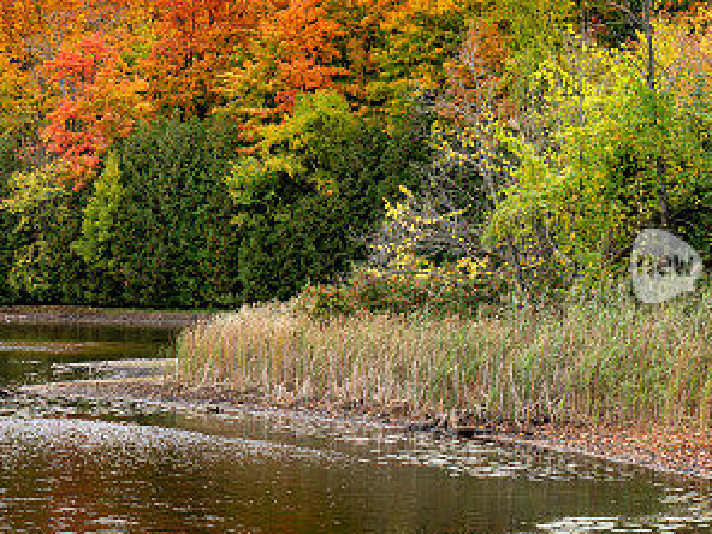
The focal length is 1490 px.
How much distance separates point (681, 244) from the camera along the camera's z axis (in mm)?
38002

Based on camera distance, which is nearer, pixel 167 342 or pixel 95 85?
pixel 167 342

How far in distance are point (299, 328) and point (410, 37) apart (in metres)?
29.8

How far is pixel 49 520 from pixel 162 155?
50873 mm

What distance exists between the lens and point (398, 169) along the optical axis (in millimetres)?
59323

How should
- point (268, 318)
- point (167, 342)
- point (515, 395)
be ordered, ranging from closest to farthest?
point (515, 395)
point (268, 318)
point (167, 342)

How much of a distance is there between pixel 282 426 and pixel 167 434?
2.35 metres

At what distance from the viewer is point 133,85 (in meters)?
67.9

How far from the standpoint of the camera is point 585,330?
2748 centimetres

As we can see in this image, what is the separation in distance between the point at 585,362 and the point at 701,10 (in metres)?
29.8

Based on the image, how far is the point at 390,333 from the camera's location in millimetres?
30030

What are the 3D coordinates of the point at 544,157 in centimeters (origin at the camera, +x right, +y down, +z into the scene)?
(451, -265, 3663)

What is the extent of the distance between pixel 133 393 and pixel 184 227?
108 ft

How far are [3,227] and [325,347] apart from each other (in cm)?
4491

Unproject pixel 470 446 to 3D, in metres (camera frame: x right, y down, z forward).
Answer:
(1.91, 3.04, 25.64)

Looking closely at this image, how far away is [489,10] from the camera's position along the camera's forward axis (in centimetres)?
5820

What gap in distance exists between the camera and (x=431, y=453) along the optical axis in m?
24.7

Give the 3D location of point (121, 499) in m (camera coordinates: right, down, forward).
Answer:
(-3.12, 3.09, 19.62)

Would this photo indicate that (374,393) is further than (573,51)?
No

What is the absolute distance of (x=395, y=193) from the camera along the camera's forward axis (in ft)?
189

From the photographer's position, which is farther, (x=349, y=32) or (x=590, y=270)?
(x=349, y=32)

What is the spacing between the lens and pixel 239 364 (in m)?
32.7

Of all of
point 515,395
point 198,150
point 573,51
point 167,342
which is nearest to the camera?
point 515,395
